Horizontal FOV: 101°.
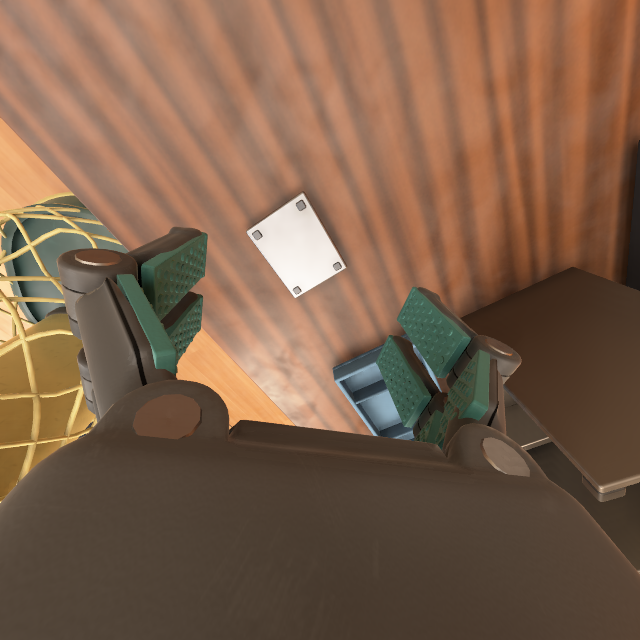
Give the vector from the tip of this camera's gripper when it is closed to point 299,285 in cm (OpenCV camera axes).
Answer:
(-1.2, -2.9, 11.4)

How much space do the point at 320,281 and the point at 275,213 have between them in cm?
6.9

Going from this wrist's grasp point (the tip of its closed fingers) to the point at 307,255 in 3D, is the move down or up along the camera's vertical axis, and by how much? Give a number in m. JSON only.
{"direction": "up", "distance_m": 0.053}

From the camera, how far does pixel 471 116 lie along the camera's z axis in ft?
0.633

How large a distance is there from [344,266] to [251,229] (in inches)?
3.36

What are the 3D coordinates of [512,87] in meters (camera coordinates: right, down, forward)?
(0.137, -0.165, 0.186)

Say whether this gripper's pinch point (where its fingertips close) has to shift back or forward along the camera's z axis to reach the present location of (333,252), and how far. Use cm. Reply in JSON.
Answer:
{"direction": "forward", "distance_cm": 10.0}

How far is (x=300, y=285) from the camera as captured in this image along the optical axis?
0.797 feet

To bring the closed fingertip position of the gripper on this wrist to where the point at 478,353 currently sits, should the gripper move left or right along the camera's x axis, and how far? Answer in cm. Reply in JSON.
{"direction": "right", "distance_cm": 5.9}

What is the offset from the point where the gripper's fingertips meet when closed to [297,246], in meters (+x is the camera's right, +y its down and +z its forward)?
(-0.012, -0.060, 0.096)

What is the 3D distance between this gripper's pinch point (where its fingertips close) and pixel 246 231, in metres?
0.124

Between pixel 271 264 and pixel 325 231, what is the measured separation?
5.5 cm

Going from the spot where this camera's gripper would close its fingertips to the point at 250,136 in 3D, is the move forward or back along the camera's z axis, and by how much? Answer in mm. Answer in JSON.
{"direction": "forward", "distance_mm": 61}

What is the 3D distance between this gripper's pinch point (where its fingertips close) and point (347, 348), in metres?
0.172

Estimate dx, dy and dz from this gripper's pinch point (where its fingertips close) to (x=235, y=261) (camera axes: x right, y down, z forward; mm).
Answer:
(-69, -49, 106)

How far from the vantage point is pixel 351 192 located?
0.213 meters

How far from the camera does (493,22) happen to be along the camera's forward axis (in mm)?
169

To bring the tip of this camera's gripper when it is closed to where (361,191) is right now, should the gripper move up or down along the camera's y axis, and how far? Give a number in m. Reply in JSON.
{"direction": "up", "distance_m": 0.101}

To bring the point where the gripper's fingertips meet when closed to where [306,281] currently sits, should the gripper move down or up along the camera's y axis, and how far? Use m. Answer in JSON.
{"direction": "up", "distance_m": 0.032}

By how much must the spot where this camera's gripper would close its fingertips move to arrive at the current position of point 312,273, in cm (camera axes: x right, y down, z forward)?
(0.0, -3.9, 10.9)
